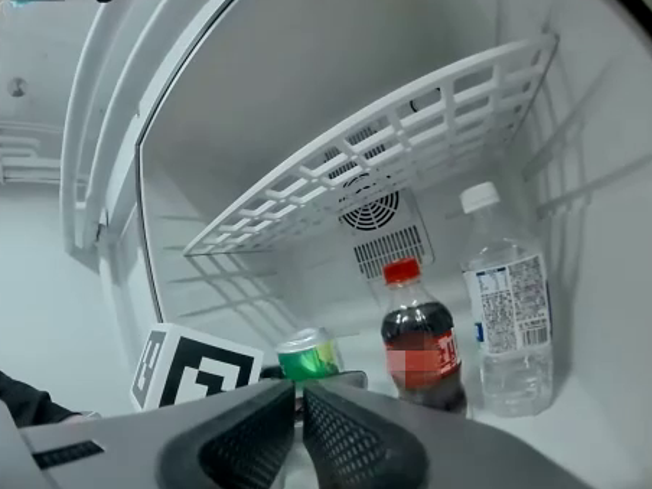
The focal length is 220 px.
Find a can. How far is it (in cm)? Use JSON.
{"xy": [305, 354], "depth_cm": 20.3}
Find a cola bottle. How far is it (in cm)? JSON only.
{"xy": [423, 345], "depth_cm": 14.5}
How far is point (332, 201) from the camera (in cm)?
21.7
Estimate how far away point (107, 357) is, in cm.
146.5
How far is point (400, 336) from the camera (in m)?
0.157
